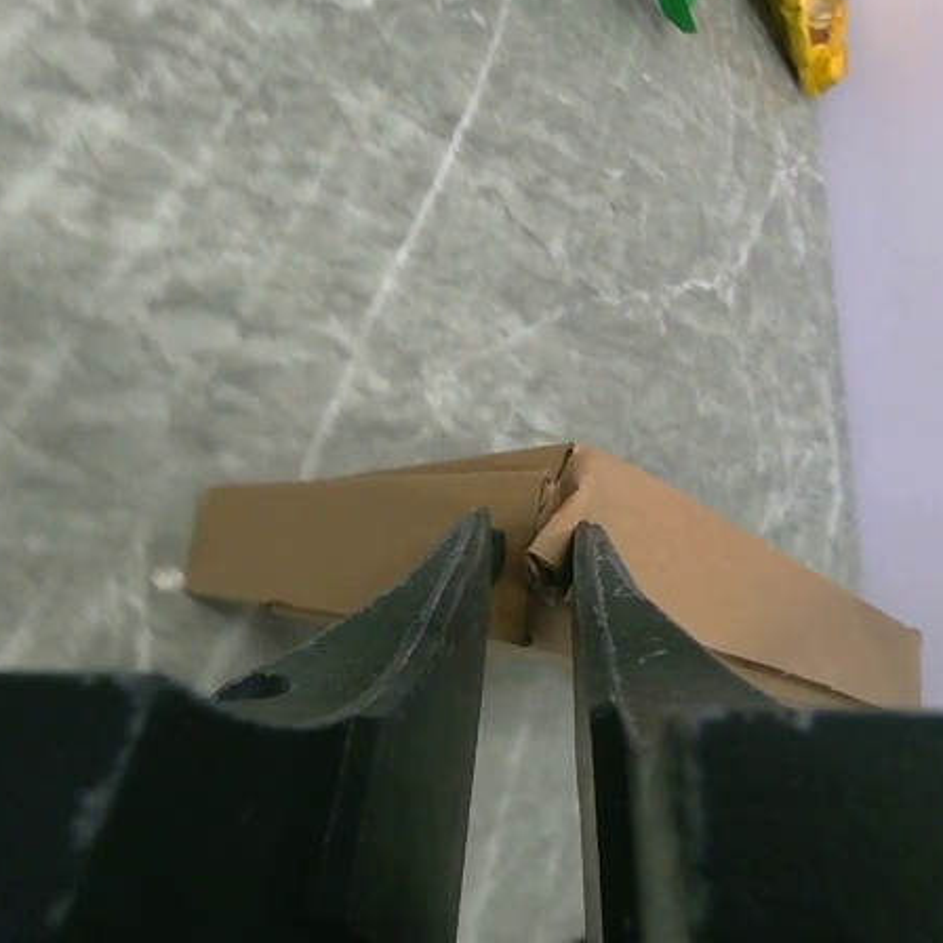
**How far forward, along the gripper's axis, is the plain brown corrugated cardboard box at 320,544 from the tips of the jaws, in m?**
About 0.019 m along the axis.

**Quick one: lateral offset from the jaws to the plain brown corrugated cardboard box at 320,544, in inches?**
Best guess: 1.9 in left.

